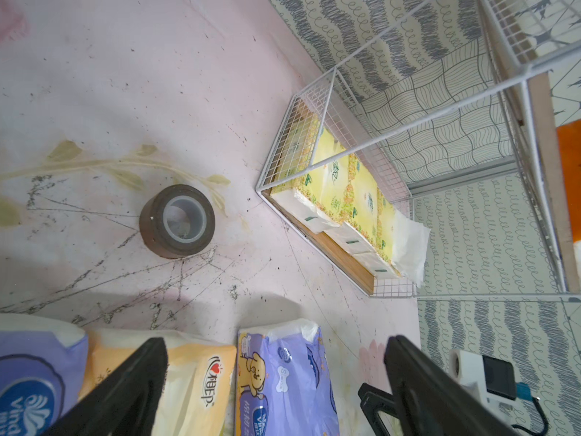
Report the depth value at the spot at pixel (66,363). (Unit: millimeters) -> 112
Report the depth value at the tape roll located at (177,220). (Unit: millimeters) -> 198
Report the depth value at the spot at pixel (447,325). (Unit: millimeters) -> 670
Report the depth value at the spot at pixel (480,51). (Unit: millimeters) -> 477
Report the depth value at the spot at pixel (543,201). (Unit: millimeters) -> 216
